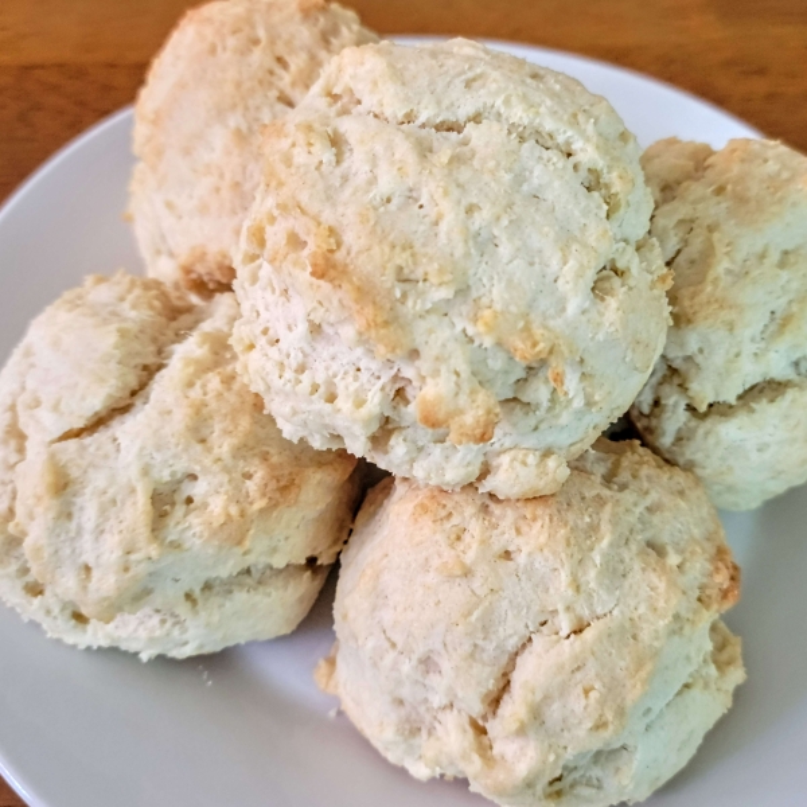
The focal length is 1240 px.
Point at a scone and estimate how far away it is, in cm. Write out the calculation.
Position in the image: (452, 266)
Edge pixels: (392, 45), (513, 496)
Size in the image = √((513 - 392)² + (496 - 45)²) = 467 px
Real size ≈ 7.2 cm
Distance = focal length × real size / size in the image = 1240 × 7.2 / 467 = 19.1 cm
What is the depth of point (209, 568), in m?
0.215
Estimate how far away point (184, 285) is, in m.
0.247
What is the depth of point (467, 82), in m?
0.200
